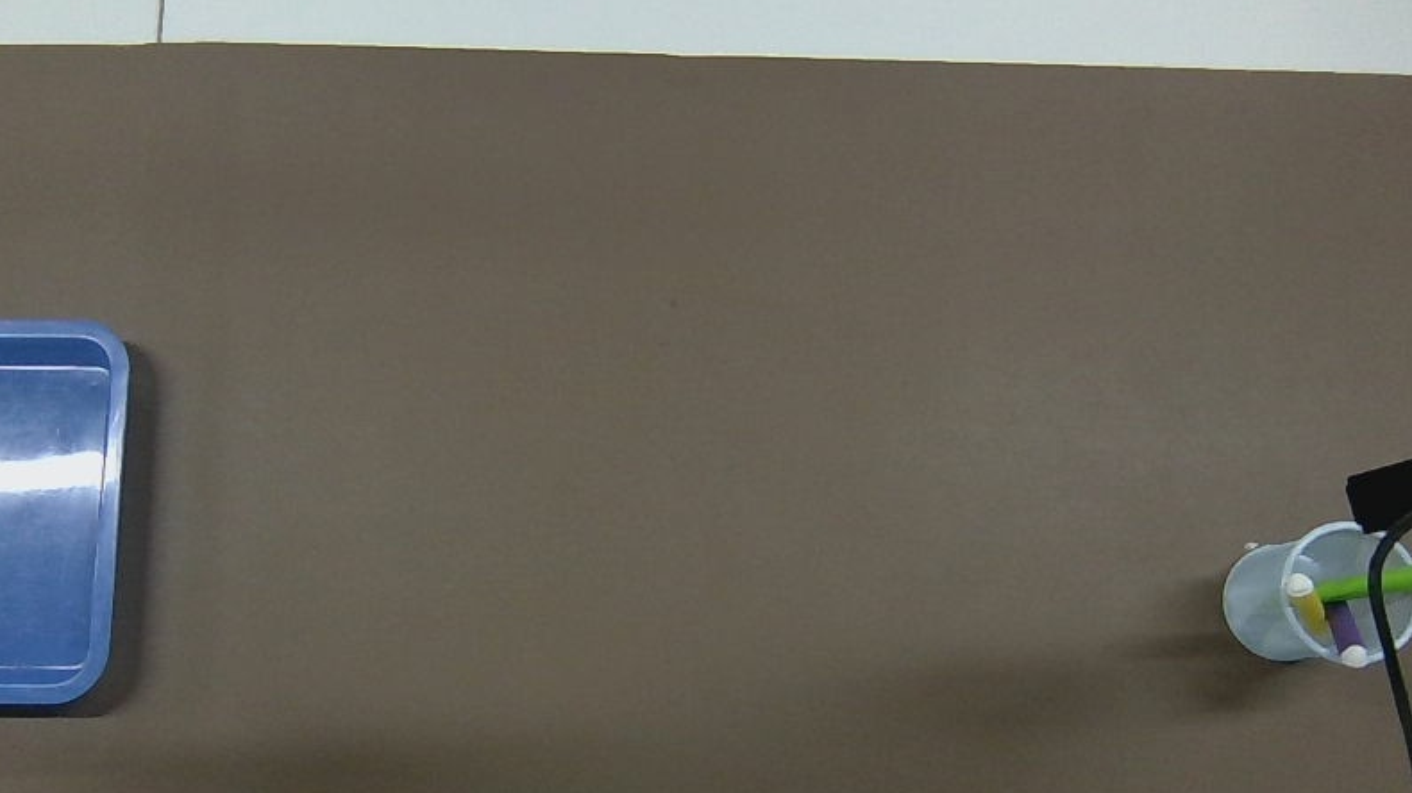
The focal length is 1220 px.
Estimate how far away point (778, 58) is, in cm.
93.3
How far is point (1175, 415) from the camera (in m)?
0.897
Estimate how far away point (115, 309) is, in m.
0.894
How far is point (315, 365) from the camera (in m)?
0.896
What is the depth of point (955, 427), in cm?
89.6
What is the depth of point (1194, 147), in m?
0.932
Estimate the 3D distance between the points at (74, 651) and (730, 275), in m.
0.537
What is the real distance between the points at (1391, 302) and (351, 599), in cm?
80.4
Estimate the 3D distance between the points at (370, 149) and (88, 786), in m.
0.505
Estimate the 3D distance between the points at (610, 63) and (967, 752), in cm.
57.6
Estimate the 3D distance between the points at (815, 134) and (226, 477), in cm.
50.9
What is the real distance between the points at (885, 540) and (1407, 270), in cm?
45.0
